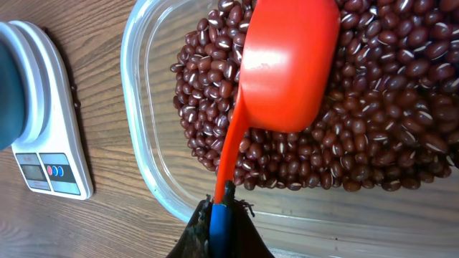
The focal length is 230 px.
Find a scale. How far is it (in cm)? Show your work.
Pixel: (46, 147)
Opposite edges: (18, 21), (58, 195)
Apparent span = sqrt((58 - 18)^2 + (195 - 21)^2) = 179 px
Physical span ≈ 21.3 cm
Distance from the camera = focal length * physical span / apparent span = 230 * 21.3 / 179 = 27.4 cm
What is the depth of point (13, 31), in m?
0.244
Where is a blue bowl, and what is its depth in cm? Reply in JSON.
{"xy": [11, 92], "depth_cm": 23.2}
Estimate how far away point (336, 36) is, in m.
0.092
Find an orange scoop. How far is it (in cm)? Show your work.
Pixel: (292, 33)
Opposite edges: (238, 93), (317, 111)
Apparent span = sqrt((317 - 238)^2 + (111 - 93)^2) = 81 px
Physical span ≈ 3.4 cm
Distance from the camera = focal length * physical span / apparent span = 230 * 3.4 / 81 = 9.7 cm
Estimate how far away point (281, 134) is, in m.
0.113
